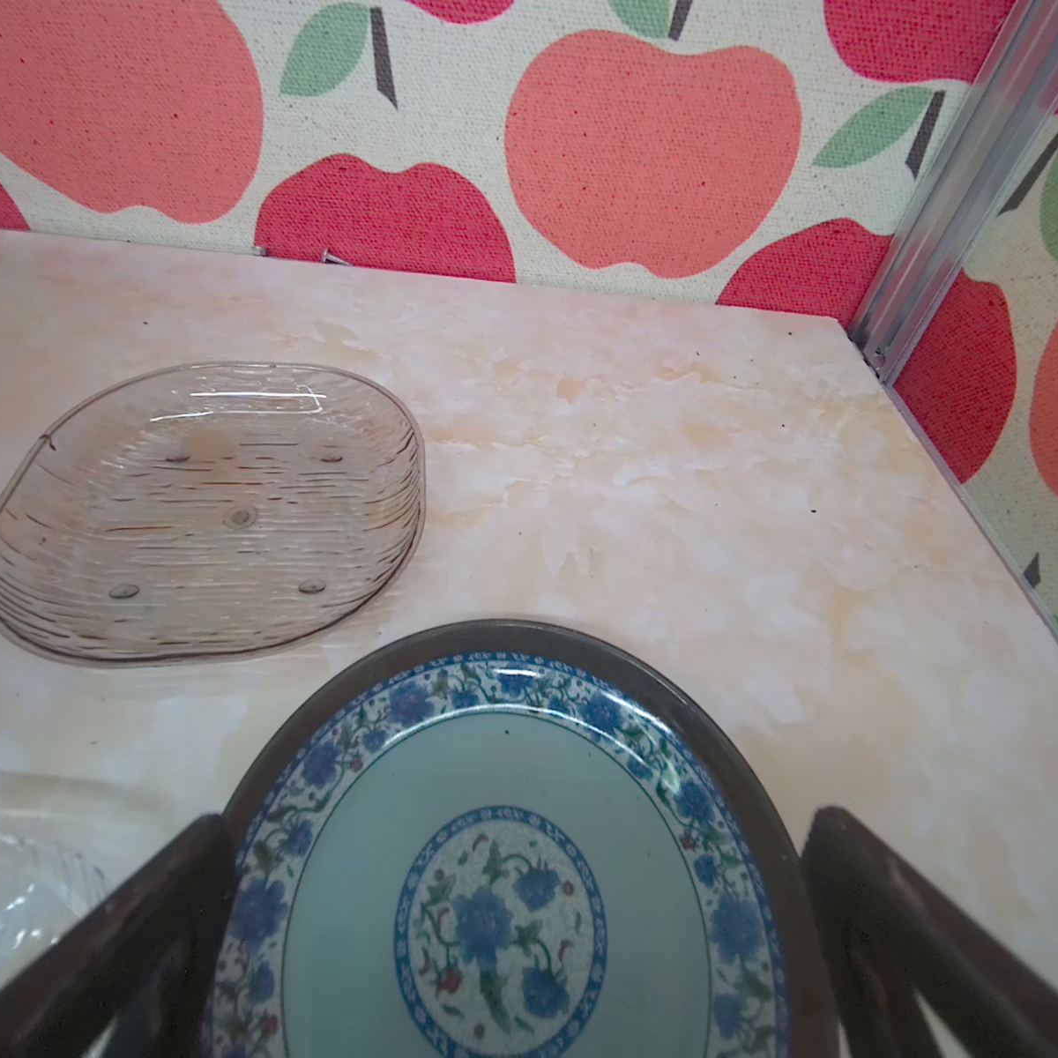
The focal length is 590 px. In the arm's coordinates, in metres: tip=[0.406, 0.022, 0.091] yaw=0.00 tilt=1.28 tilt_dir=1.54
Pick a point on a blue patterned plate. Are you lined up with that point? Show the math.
Blue patterned plate: at (506, 890)
Going straight down, the gripper lands at: (481, 966)
Offset right in the image ≈ 0.006 m
Offset up in the image ≈ 0.016 m
Image right, in the arm's axes = (cos(yaw), sin(yaw)) = (cos(0.00), sin(0.00)) = (1.000, 0.000)
Image up, in the arm's axes = (-sin(yaw), cos(yaw)) = (0.000, 1.000)
Move = offset right × image right + offset up × image up = 0.006 × (1.000, 0.000) + 0.016 × (0.000, 1.000) = (0.006, 0.016) m
Goal = tip + move = (0.406, 0.022) + (0.006, 0.016) = (0.412, 0.038) m
Distance to move = √(0.006² + 0.016²) = 0.017 m
Lined up (within 0.02 m)? 0.017 < 0.02, so yes
